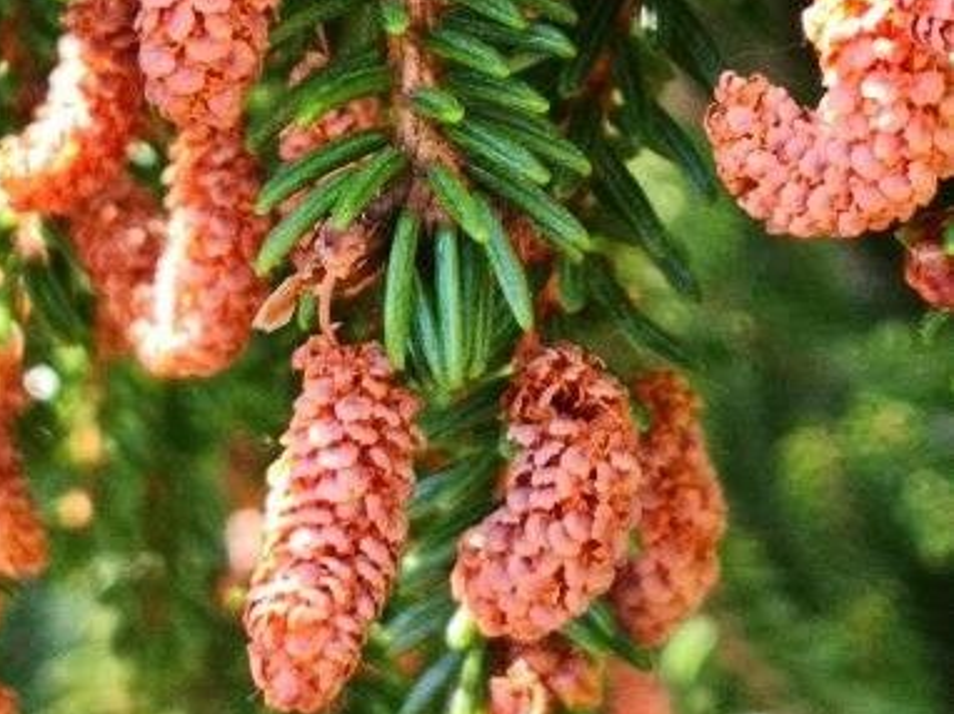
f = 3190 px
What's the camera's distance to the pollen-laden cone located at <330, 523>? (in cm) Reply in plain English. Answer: That's 18.8 cm.
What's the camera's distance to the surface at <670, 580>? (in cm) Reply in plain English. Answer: That's 20.9 cm.
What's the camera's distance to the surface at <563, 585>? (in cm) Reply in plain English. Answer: That's 19.0 cm.
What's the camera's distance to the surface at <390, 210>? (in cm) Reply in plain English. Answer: That's 19.5 cm.
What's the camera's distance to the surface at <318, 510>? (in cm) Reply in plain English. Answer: That's 18.9 cm.
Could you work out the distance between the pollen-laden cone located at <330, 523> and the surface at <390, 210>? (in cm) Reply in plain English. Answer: Just about 2.0 cm.
